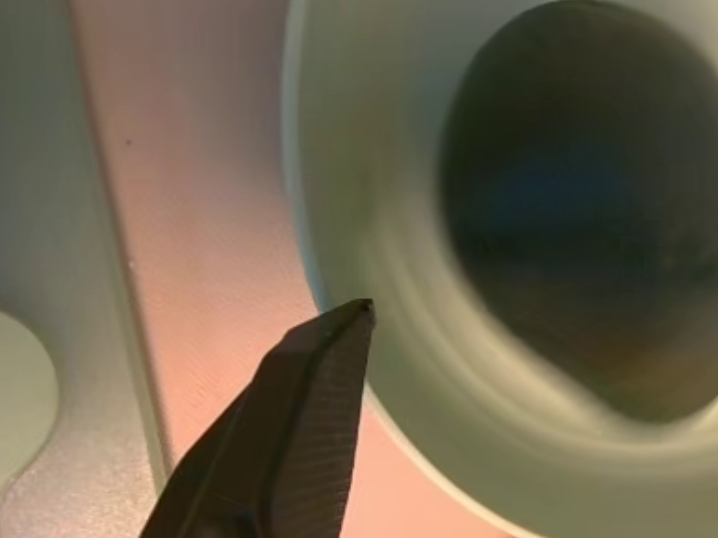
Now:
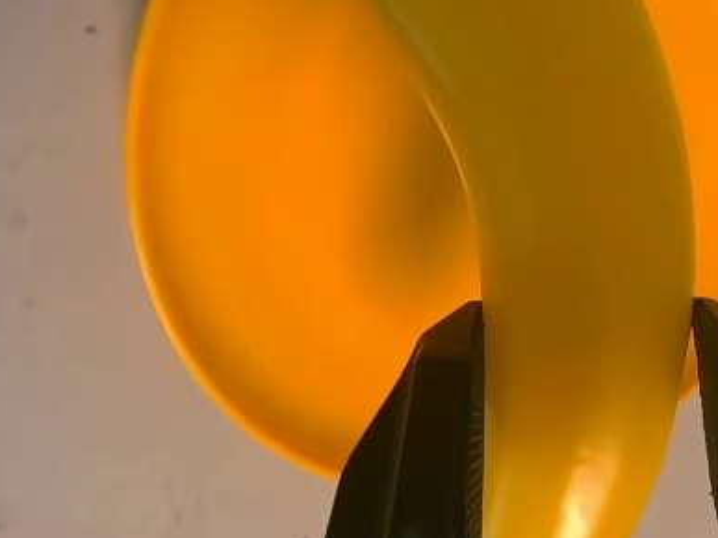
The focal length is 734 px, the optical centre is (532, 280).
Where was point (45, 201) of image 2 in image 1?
out of view
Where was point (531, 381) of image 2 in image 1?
out of view
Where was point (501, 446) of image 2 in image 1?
out of view
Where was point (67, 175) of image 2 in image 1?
out of view
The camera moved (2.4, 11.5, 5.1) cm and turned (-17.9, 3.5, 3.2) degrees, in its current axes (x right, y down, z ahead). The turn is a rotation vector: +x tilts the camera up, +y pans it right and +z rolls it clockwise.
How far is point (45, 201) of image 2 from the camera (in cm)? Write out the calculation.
Same point in image 1: out of view, so can't triangulate
Depth by eye ~ 14.6 cm
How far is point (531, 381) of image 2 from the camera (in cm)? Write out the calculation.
Same point in image 1: out of view, so can't triangulate
Depth by eye ~ 12.2 cm
